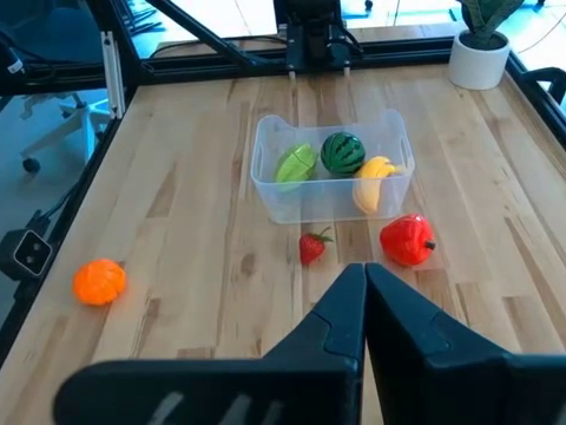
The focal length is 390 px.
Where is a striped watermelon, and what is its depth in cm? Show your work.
Position in the image: (343, 154)
Edge pixels: (323, 144), (361, 163)
Span in pixels = √((361 − 323)² + (163 − 144)²) = 42 px
Real span ≈ 6.0 cm
Distance from the camera = focal length × real span ÷ span in pixels = 390 × 6.0 ÷ 42 = 55.7 cm
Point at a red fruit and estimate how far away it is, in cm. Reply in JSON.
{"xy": [313, 247], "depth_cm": 45.8}
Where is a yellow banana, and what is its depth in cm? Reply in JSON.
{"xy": [364, 190], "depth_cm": 46.7}
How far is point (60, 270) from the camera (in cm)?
46.4
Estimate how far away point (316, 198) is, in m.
0.47
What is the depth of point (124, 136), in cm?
63.6
